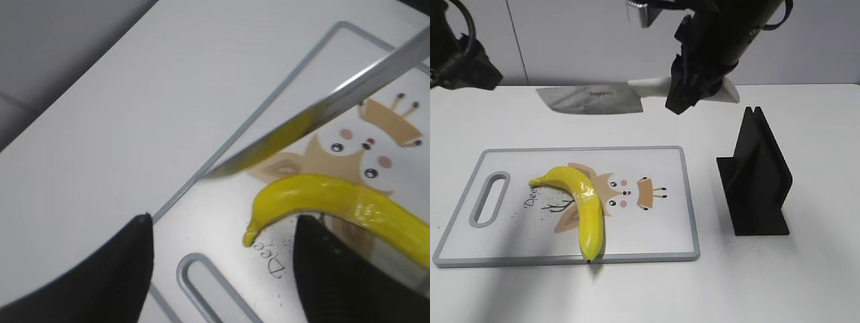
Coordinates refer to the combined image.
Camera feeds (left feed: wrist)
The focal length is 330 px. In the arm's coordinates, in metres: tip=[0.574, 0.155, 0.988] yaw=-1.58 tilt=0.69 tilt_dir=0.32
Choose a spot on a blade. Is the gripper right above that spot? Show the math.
Blade: at (323, 108)
Going straight down, the gripper lands at: (277, 247)
Offset right in the image ≈ 0.054 m
Offset up in the image ≈ 0.143 m
Image right, in the arm's axes = (cos(yaw), sin(yaw)) = (cos(-1.58), sin(-1.58)) = (-0.009, -1.000)
Image up, in the arm's axes = (-sin(yaw), cos(yaw)) = (1.000, -0.009)
Move = offset right * image right + offset up * image up = 0.054 * (-0.009, -1.000) + 0.143 * (1.000, -0.009) = (0.143, -0.055) m
Goal = tip + move = (0.574, 0.155) + (0.143, -0.055) = (0.717, 0.100) m
Length of the move = sqrt(0.143^2 + (-0.055)^2) = 0.153 m
Lined up (within 0.02 m)? 0.153 >= 0.02, so no
